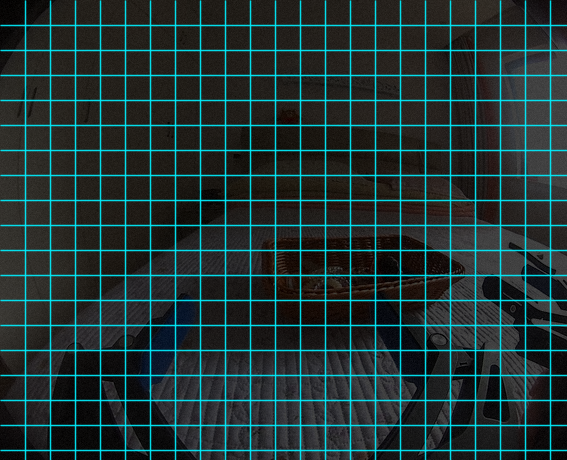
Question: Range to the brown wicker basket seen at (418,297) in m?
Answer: 0.236 metres

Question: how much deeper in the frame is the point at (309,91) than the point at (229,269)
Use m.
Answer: 1.284 metres

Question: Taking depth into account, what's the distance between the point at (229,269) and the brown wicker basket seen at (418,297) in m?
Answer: 0.320 metres

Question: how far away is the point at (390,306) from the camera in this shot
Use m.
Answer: 0.084 metres

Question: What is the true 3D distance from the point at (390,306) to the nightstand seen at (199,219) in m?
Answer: 1.738 metres

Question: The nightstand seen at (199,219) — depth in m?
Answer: 1.658 metres

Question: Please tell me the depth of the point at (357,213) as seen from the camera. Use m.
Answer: 1.050 metres

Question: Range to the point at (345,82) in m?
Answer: 1.577 metres

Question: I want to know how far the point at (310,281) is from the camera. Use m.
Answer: 0.284 metres

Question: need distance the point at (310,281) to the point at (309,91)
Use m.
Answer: 1.969 metres

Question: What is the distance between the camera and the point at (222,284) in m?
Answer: 0.336 metres

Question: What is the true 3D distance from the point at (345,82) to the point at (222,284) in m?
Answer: 2.029 metres

